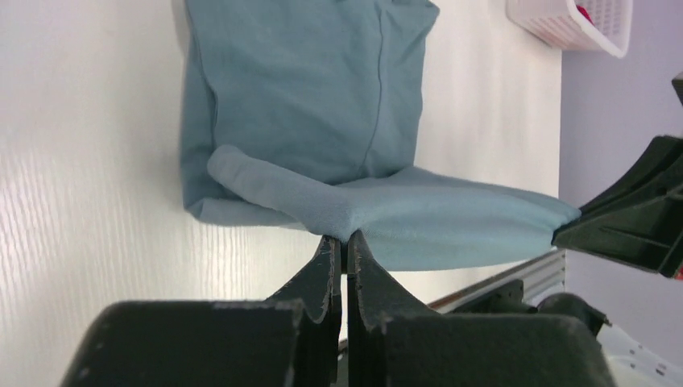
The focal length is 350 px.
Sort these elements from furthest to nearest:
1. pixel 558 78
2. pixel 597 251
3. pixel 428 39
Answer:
pixel 558 78 > pixel 428 39 > pixel 597 251

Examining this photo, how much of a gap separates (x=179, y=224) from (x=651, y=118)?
0.78 m

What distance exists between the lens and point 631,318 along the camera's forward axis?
0.68 metres

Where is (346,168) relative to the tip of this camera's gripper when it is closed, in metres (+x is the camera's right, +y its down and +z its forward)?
(0.000, -0.047, 0.215)

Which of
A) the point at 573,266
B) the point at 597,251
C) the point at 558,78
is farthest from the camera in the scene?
the point at 573,266

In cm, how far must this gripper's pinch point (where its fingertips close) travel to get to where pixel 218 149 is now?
15.7

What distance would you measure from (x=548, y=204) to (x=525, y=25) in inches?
16.33

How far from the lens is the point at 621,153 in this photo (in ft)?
2.15

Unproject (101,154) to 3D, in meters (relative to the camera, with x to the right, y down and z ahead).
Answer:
(-0.172, -0.030, 0.240)

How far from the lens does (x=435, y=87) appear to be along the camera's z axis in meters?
0.45

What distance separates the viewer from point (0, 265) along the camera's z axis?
213 millimetres

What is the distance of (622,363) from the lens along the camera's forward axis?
1.373 feet

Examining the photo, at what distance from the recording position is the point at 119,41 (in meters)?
0.24

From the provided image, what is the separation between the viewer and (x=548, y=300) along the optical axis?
0.51m

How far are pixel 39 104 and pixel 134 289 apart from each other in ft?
0.45

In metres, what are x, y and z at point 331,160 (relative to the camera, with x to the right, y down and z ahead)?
(-0.017, -0.037, 0.352)

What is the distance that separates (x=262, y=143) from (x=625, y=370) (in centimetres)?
49.3

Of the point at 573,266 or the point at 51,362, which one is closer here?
the point at 51,362

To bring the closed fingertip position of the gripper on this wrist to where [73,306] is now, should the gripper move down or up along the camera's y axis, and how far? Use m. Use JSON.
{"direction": "down", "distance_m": 0.058}

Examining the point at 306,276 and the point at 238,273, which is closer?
the point at 306,276

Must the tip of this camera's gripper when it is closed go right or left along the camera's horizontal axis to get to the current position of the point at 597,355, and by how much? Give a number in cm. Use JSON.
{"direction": "right", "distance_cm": 2.4}

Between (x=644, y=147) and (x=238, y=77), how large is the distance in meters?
0.72

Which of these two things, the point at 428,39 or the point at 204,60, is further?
the point at 428,39

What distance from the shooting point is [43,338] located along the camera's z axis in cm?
22.7

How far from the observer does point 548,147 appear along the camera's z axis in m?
0.67

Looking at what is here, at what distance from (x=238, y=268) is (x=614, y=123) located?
73.1 centimetres

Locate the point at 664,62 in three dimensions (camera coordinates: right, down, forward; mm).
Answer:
(547, -232, 595)
